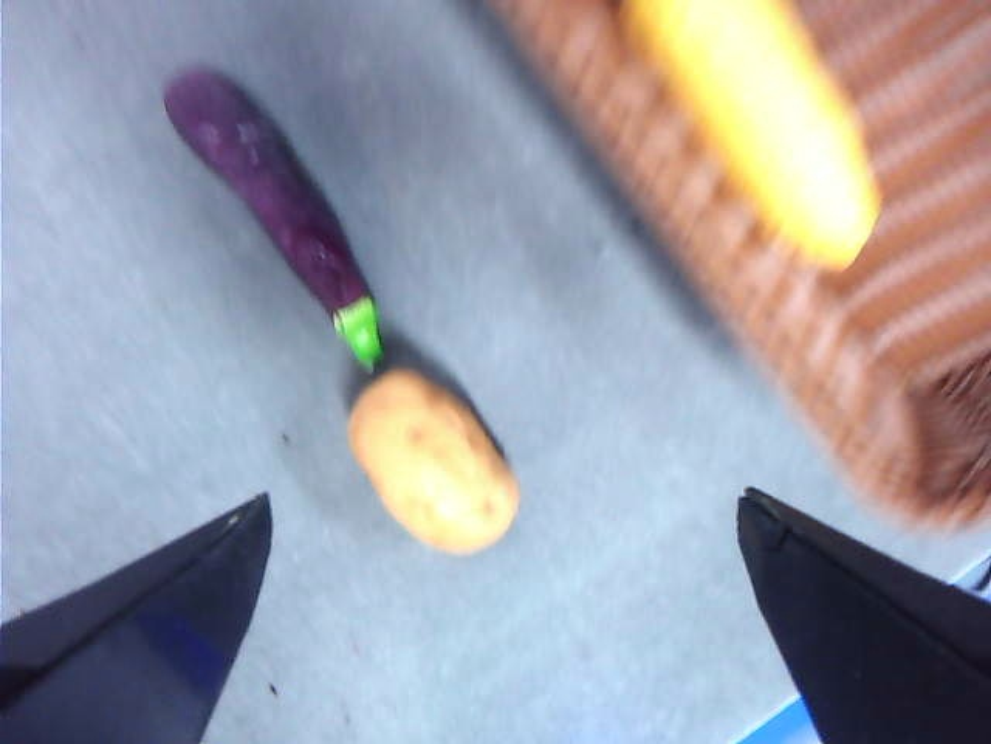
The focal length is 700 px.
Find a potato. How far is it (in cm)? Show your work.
Position in the image: (442, 479)
Edges: (376, 380), (486, 546)
Size in pixels = sqrt((486 - 376)**2 + (546 - 380)**2) = 199 px
Physical size ~ 9.3 cm
Distance from the camera = focal length * physical size / size in pixels = 700 * 9.3 / 199 = 32.7 cm
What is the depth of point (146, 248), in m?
0.372
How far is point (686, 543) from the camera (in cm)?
37.3
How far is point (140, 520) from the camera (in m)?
0.356
